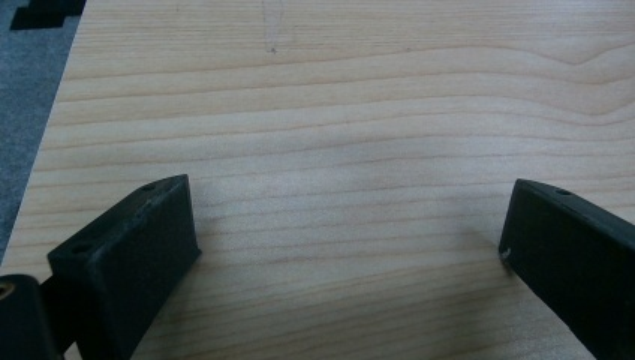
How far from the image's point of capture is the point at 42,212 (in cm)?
10.2

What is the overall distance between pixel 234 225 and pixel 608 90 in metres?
0.151

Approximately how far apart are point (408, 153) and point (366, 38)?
0.056 m

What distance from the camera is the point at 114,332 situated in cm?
5.8

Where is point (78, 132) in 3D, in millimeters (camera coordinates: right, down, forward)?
(-85, -17, 114)

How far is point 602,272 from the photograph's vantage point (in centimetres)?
6.3

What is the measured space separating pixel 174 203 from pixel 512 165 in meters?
0.109

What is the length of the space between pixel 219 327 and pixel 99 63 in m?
0.112

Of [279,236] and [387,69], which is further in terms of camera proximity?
[387,69]

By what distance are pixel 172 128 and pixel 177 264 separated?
0.058 metres

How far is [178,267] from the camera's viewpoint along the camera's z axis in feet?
0.253

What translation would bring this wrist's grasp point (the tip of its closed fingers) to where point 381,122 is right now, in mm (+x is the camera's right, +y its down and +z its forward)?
(14, -29, 6)

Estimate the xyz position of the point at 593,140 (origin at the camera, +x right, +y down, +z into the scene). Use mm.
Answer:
(101, -15, 118)

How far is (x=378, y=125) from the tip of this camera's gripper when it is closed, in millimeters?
31

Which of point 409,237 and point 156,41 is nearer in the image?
point 409,237

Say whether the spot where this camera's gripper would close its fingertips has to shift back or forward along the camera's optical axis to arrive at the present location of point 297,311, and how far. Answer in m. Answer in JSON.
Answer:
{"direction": "back", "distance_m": 0.021}

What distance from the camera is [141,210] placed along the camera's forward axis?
0.216 feet

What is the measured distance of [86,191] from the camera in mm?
105

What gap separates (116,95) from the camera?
0.399ft

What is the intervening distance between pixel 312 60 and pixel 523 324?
115 millimetres

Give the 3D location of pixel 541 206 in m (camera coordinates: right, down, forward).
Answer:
(0.053, 0.006, 0.077)

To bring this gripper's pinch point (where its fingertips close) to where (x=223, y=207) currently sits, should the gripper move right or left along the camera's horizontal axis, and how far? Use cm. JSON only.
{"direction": "left", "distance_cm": 4.0}

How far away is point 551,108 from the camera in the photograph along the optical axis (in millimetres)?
123

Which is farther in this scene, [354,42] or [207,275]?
[354,42]

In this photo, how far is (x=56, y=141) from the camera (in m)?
0.113
